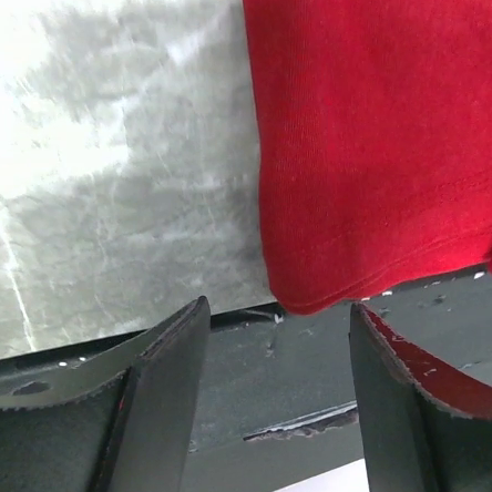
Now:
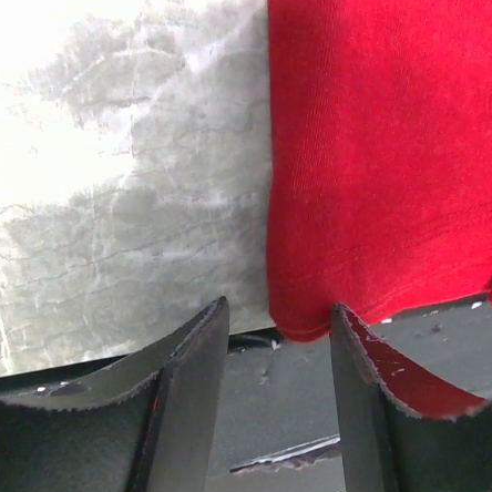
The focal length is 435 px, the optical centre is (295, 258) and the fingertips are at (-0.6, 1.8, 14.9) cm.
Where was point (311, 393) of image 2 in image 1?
[318, 365]
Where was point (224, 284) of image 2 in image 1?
[224, 262]
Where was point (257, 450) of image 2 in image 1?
[268, 419]
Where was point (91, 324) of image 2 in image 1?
[103, 303]
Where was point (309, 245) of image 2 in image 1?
[301, 222]
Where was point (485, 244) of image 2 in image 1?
[481, 214]
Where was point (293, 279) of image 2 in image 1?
[288, 255]
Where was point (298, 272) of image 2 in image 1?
[292, 248]
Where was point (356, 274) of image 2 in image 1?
[350, 248]
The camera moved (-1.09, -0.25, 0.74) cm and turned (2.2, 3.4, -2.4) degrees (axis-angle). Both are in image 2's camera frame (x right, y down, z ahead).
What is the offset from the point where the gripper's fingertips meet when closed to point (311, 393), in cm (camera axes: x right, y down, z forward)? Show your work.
In image 1: (318, 365)
Lens distortion: small
Without the rotation = (318, 365) rotated by (-2.2, -3.4, 2.4) degrees = (287, 383)
Parallax in x = 287 - 311 = -24 px
Pixels from centre = 287 - 295 = -8 px
Depth = (focal length * move right - pixels from centre * move ahead) / parallax = (435 * (-1.09) - (-8) * 0.74) / (-24) = (-474.15 - (-5.92)) / (-24) = -468.23 / (-24) = 19.5 cm
Right of the camera = (x - centre x) * depth / focal length = (311 - 295) * 19.5 / 435 = 0.7 cm
Down from the camera = (y - centre y) * depth / focal length = (393 - 258) * 19.5 / 435 = 6.1 cm
Offset = (right, down, depth) - fingertips = (0.7, 6.1, 19.5) - (-0.6, 1.8, 14.9) = (1.3, 4.3, 4.6) cm
Would the fingertips close on that exact spot? no
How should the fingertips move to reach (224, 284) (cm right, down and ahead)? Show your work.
In image 1: (224, 262)
Lens distortion: small
Without the rotation = (224, 262) rotated by (-2.2, -3.4, 2.4) degrees = (197, 275)
Parallax in x = 197 - 224 = -27 px
Pixels from centre = 197 - 295 = -98 px
Depth = (focal length * move right - pixels from centre * move ahead) / parallax = (435 * (-1.09) - (-98) * 0.74) / (-27) = (-474.15 - (-72.52)) / (-27) = -401.63 / (-27) = 14.9 cm
Right of the camera = (x - centre x) * depth / focal length = (224 - 295) * 14.9 / 435 = -2.4 cm
Down from the camera = (y - centre y) * depth / focal length = (284 - 258) * 14.9 / 435 = 0.9 cm
Offset = (right, down, depth) - fingertips = (-2.4, 0.9, 14.9) - (-0.6, 1.8, 14.9) = (-1.8, -0.9, 0.0) cm
Would the fingertips close on that exact spot? maybe
